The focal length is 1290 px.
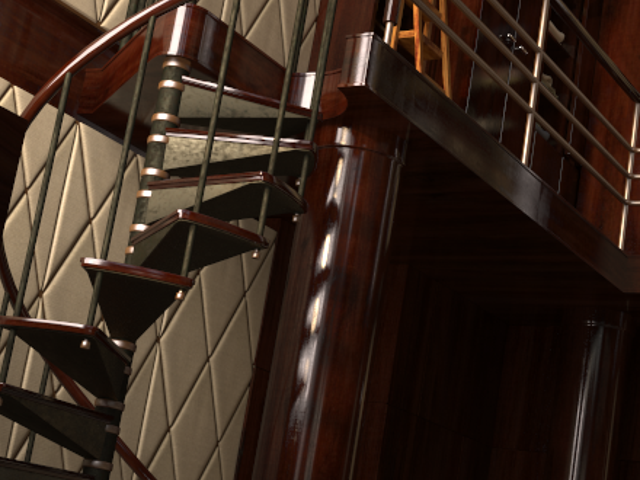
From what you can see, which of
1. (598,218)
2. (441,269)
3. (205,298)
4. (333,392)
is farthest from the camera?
(598,218)

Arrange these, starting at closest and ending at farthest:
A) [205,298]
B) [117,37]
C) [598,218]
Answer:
[117,37]
[205,298]
[598,218]

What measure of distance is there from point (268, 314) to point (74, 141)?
1.24 m

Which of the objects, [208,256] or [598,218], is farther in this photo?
[598,218]

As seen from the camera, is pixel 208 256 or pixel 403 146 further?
pixel 403 146

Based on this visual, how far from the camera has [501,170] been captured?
14.6 feet

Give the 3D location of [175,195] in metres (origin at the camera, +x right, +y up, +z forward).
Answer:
(-0.40, 0.12, 3.57)

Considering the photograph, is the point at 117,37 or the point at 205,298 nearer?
the point at 117,37

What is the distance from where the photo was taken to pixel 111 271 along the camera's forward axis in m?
3.16

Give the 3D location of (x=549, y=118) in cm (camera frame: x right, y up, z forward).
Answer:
(115, 61, 661)

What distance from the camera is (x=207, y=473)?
4.76 metres

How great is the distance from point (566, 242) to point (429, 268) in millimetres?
793

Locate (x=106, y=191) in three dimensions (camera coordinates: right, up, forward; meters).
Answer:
(-0.72, 0.16, 4.31)

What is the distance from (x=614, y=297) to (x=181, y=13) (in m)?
2.61

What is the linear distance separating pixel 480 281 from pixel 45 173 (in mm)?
2764

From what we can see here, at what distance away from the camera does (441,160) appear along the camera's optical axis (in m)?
4.20

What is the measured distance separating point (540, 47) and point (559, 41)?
1838 millimetres

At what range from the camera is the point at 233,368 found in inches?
193

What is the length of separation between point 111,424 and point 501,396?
3.18m

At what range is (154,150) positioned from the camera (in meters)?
3.67

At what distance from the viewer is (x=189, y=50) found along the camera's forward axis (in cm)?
371

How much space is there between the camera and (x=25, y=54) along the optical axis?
13.6 ft

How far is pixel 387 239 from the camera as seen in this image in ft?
13.1
